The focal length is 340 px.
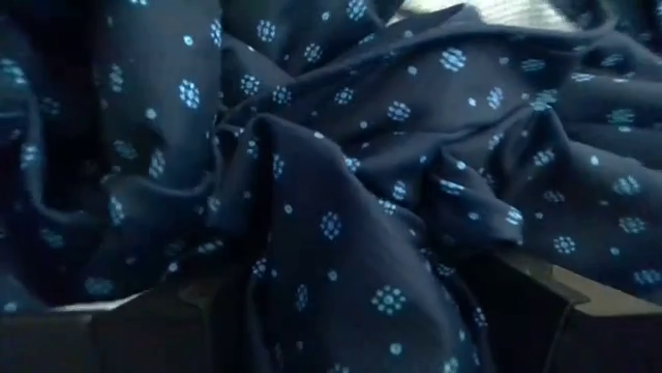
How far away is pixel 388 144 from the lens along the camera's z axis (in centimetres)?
8.7

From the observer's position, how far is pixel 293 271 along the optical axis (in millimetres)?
77

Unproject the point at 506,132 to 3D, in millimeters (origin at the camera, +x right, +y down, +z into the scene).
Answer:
(50, -16, 95)

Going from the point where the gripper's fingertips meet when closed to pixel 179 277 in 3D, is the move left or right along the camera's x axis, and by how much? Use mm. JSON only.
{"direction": "left", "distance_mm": 42}

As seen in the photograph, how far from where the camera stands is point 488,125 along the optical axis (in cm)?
9.4

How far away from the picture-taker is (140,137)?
81mm

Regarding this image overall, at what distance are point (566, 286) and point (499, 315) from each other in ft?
0.066

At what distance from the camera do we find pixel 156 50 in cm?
7.9

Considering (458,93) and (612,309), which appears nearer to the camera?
(612,309)

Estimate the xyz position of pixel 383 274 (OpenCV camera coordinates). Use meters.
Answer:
(0.011, 0.017, 0.068)

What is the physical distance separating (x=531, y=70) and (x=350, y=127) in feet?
0.208

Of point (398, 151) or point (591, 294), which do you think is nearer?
point (591, 294)

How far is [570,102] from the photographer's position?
4.33 inches

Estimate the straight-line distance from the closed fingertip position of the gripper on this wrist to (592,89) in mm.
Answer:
91

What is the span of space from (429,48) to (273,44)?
0.159 ft

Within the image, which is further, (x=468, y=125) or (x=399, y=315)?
(x=468, y=125)

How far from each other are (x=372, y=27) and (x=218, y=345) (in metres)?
0.102

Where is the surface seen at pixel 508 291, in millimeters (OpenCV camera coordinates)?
(41, 24, 77)

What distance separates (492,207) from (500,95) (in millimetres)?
39

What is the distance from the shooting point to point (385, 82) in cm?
9.2

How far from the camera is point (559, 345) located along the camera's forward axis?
0.208 ft

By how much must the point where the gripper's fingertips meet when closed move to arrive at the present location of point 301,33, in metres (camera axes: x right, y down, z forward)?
(-0.020, -0.069, 0.001)

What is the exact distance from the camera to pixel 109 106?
80mm

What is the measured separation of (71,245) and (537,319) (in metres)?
0.110
